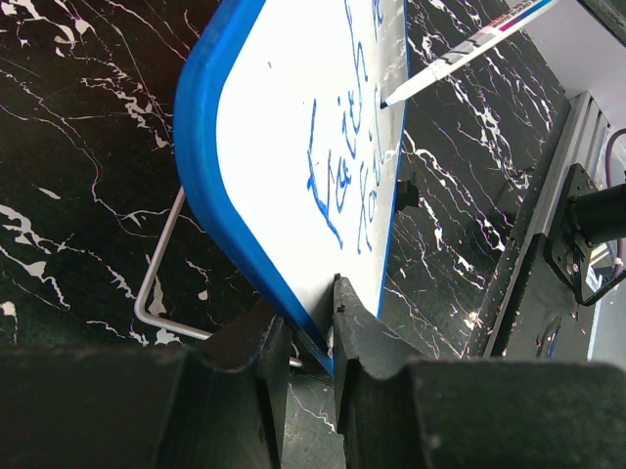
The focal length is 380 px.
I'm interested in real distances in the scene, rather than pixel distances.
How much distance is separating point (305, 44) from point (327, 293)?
0.078 meters

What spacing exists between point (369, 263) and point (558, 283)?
33.7cm

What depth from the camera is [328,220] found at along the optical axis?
0.430 ft

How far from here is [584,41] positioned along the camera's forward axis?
1.940 ft

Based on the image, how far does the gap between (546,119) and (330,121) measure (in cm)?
54.5

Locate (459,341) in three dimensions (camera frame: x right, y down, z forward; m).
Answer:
(0.125, 0.090, 0.329)

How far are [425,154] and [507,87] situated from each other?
0.757 feet

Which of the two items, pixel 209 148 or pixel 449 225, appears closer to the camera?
pixel 209 148

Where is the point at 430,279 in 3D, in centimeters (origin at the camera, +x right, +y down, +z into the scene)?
(10.0, 3.6, 32.8)

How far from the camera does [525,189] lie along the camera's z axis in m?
0.458

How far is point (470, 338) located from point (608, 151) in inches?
19.81

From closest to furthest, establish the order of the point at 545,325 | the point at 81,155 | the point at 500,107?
1. the point at 81,155
2. the point at 545,325
3. the point at 500,107

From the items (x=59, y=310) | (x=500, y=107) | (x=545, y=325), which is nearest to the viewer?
(x=59, y=310)

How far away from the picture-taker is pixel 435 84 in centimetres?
41.2

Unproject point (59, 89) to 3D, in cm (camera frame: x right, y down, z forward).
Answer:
(-14.1, -8.2, 20.9)

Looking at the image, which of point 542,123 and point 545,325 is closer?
point 545,325

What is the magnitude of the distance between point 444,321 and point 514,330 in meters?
0.097

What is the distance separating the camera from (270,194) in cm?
8.6

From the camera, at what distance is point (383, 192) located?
0.246m

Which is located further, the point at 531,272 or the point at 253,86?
the point at 531,272

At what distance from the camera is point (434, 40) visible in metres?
0.433

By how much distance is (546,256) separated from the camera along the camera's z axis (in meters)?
0.431

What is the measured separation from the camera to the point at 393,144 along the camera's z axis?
0.874 feet
